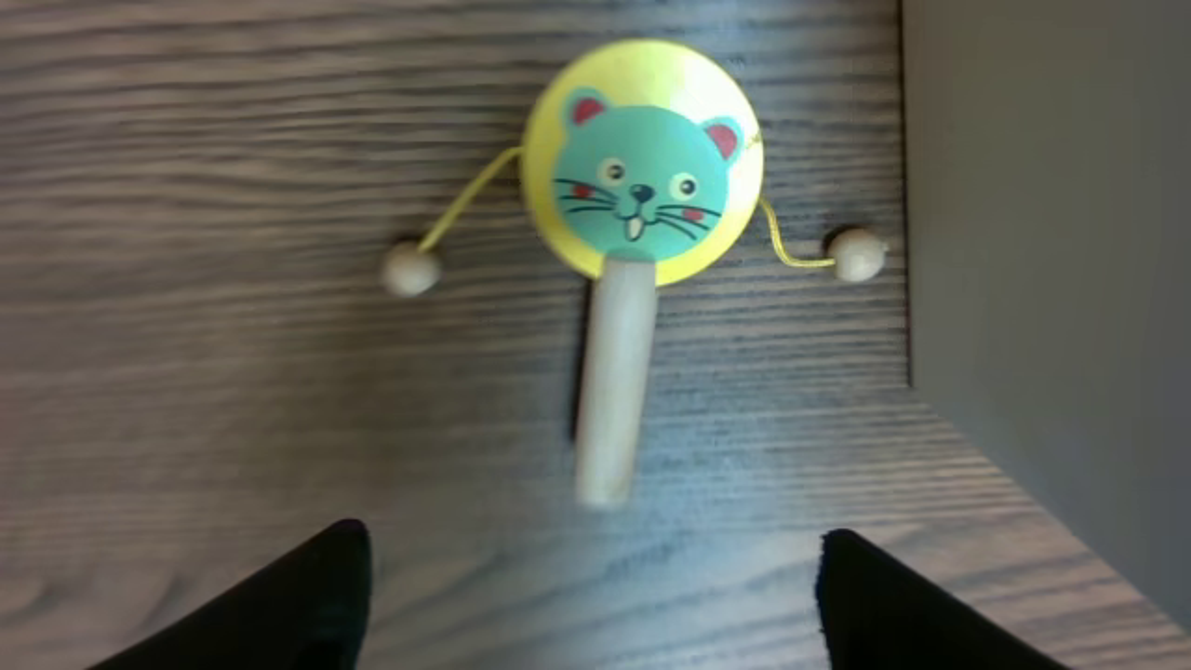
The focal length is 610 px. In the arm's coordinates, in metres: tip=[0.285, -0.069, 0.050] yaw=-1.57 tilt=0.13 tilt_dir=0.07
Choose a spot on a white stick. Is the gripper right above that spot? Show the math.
White stick: pixel (622, 315)
Spot straight below the gripper: (597, 421)
Gap right in the image: about 0.005 m
Gap up in the image: about 0.025 m
Image right, in the arm's axes = (cos(yaw), sin(yaw)) = (cos(-1.57), sin(-1.57)) = (0.001, -1.000)
Image up, in the arm's axes = (-sin(yaw), cos(yaw)) = (1.000, 0.001)
Move = gap right * image right + gap up * image up = 0.005 * (0.001, -1.000) + 0.025 * (1.000, 0.001) = (0.025, -0.005) m
Goal = tip + move = (0.285, -0.069) + (0.025, -0.005) = (0.310, -0.074) m
Length of the move = sqrt(0.025^2 + (-0.005)^2) = 0.025 m
Lined up (within 0.02 m)? 0.025 >= 0.02, so no
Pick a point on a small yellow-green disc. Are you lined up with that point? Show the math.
Small yellow-green disc: pixel (642, 160)
Spot straight below the gripper: (597, 421)
Gap right in the image: about 0.009 m
Gap up in the image: about 0.057 m
Image right, in the arm's axes = (cos(yaw), sin(yaw)) = (cos(-1.57), sin(-1.57)) = (0.001, -1.000)
Image up, in the arm's axes = (-sin(yaw), cos(yaw)) = (1.000, 0.001)
Move = gap right * image right + gap up * image up = 0.009 * (0.001, -1.000) + 0.057 * (1.000, 0.001) = (0.057, -0.009) m
Goal = tip + move = (0.285, -0.069) + (0.057, -0.009) = (0.342, -0.078) m
Length of the move = sqrt(0.057^2 + (-0.009)^2) = 0.058 m
Lined up (within 0.02 m)? 0.058 >= 0.02, so no
